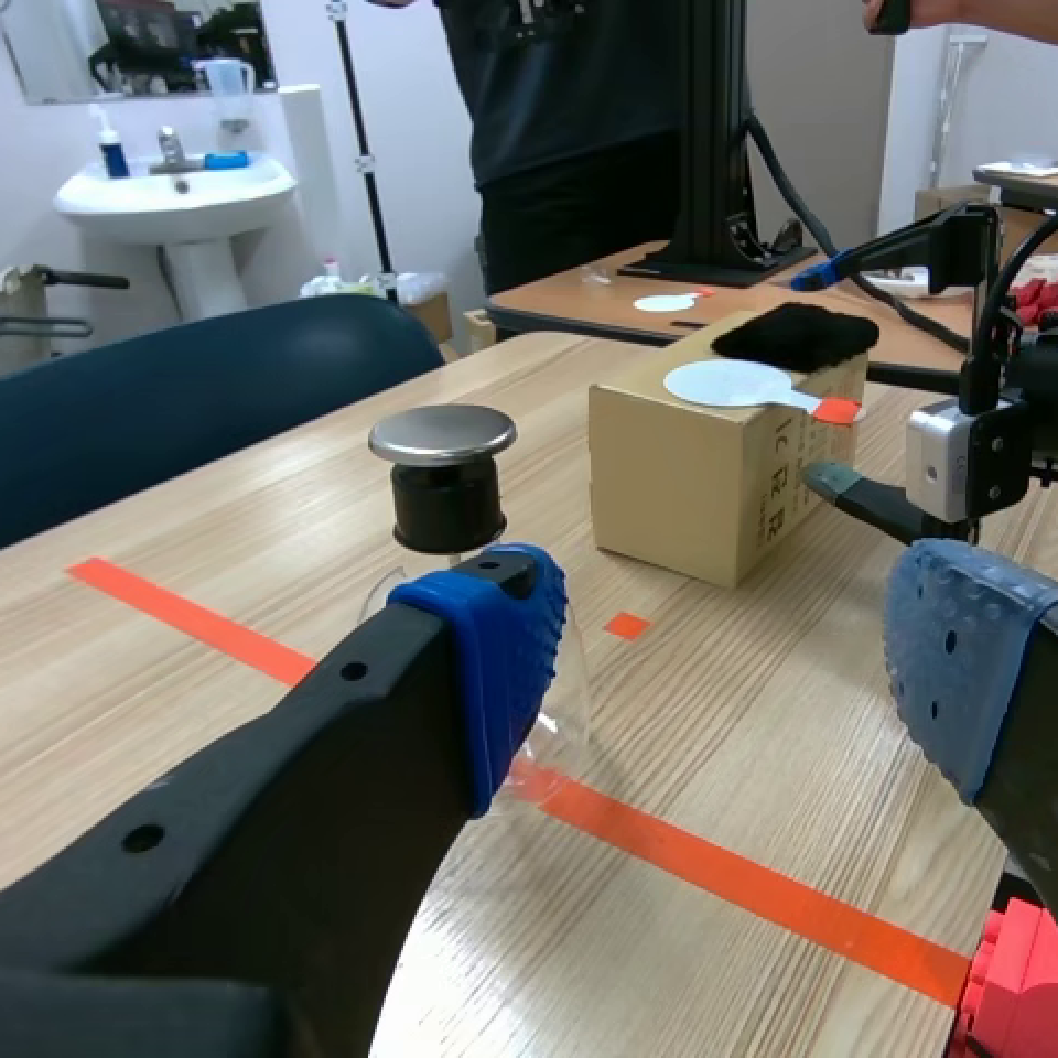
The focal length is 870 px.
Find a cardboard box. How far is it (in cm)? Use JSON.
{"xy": [697, 486], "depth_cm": 46.8}
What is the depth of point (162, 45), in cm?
221.6
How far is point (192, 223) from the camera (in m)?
2.096
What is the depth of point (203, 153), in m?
2.288
